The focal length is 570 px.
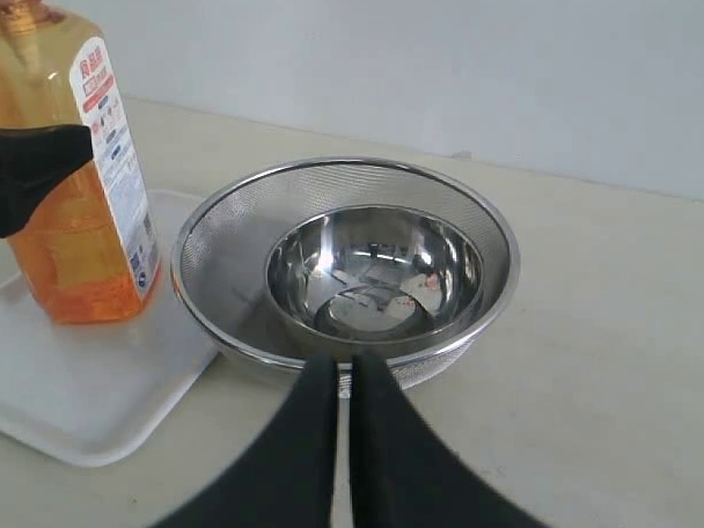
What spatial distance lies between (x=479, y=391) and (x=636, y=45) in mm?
346

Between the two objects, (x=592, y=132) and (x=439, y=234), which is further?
(x=592, y=132)

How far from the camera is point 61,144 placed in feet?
0.955

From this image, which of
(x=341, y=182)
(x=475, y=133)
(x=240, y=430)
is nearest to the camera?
(x=240, y=430)

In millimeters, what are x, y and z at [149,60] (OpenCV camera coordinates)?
(-248, -249, 692)

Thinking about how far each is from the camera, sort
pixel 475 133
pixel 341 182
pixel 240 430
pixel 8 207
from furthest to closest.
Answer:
pixel 475 133 > pixel 341 182 > pixel 240 430 > pixel 8 207

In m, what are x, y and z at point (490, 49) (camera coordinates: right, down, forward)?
(0.134, -0.208, 0.547)

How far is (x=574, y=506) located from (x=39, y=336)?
36.3 cm

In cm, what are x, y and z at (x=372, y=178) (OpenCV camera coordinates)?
(1.6, -6.9, 46.0)

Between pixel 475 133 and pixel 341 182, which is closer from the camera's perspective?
pixel 341 182

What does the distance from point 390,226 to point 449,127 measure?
0.227 m

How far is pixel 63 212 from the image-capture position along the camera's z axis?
327mm

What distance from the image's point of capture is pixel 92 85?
309 mm

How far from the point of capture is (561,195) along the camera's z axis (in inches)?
22.95

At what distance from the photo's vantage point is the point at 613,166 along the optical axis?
581 mm

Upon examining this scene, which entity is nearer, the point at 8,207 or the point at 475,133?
the point at 8,207

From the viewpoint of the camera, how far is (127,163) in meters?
0.361

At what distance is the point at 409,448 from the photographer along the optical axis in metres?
0.077

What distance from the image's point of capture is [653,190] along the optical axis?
1.913 feet

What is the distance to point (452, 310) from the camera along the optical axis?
38.4 centimetres

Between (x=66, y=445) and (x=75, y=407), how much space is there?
2.8 cm

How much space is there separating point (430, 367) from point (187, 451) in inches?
5.97

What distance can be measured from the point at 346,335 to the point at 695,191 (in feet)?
1.330
